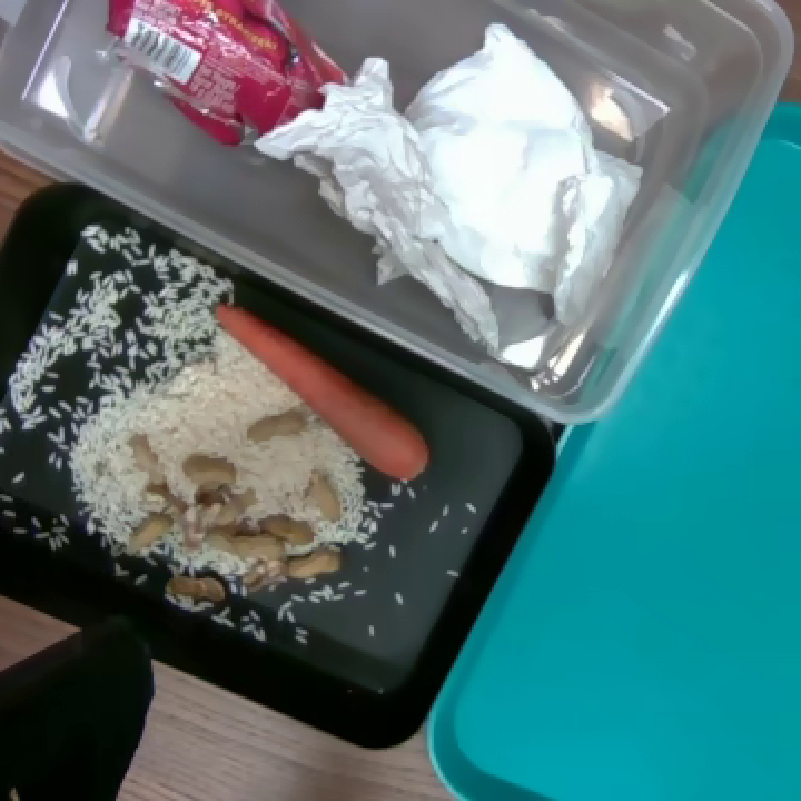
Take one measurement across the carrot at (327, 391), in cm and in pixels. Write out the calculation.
Real size ≈ 12.7 cm
Opposite edges: (224, 305), (422, 470)
Size in pixels = sqrt((422 - 224)^2 + (470 - 305)^2) = 258 px
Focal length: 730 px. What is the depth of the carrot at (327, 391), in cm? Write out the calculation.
Distance = focal length * real size / size in pixels = 730 * 12.7 / 258 = 35.9 cm
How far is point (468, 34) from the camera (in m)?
0.364
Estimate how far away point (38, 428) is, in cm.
35.9
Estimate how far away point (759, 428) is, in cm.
39.8
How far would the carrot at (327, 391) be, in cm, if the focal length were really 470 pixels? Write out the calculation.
Distance = focal length * real size / size in pixels = 470 * 12.7 / 258 = 23.1 cm
